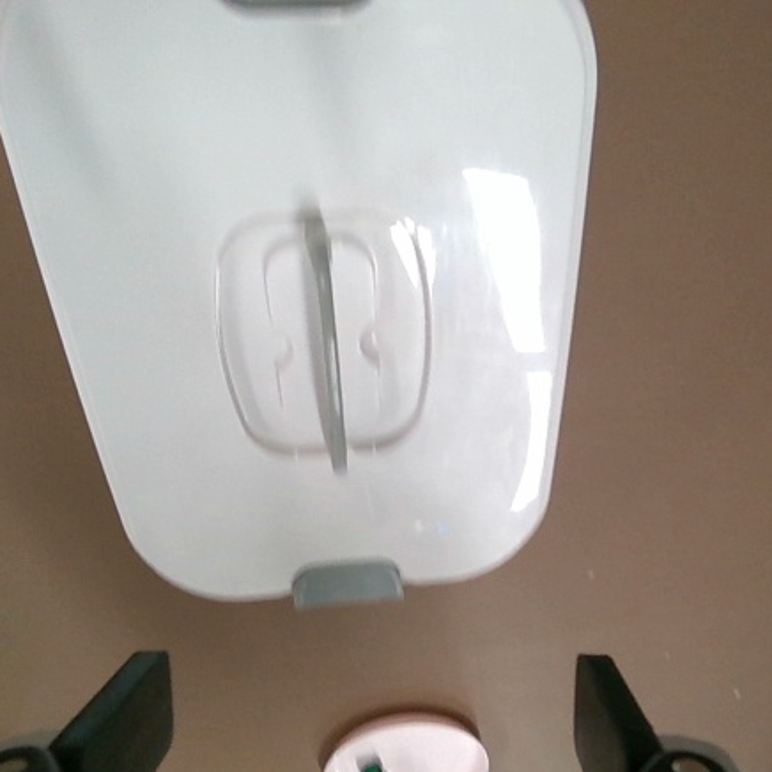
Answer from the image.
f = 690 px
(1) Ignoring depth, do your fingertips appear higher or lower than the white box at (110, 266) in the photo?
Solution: Lower
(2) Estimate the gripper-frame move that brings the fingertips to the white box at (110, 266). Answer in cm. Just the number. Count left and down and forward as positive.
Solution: (+12.0, -12.1, +13.6)
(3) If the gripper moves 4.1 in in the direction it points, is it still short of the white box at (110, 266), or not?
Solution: Yep
